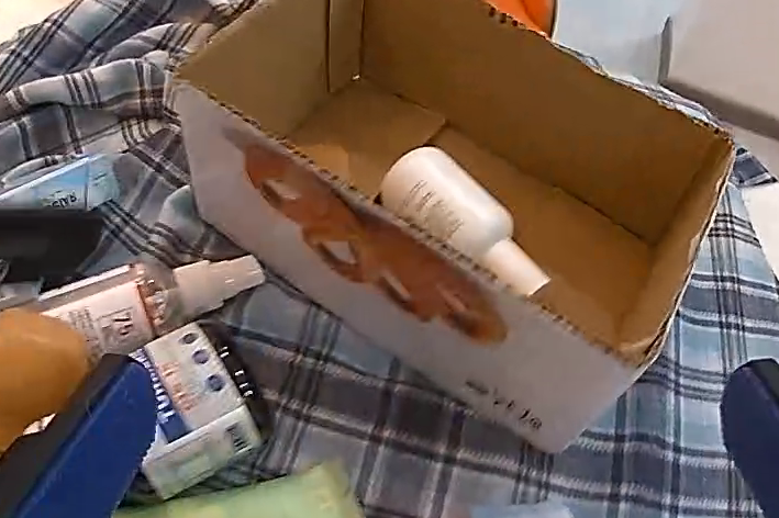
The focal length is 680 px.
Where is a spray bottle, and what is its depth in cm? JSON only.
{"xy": [152, 291], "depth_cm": 25.3}
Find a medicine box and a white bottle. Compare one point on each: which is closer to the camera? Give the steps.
Medicine box: at (201, 406), depth ≈ 20.8 cm
White bottle: at (454, 207), depth ≈ 29.6 cm
Comparison: 20.8 < 29.6
Answer: medicine box
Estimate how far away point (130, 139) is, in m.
0.345
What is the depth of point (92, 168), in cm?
27.9
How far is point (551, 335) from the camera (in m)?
0.209
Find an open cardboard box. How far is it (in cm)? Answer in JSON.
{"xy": [668, 302], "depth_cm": 21.9}
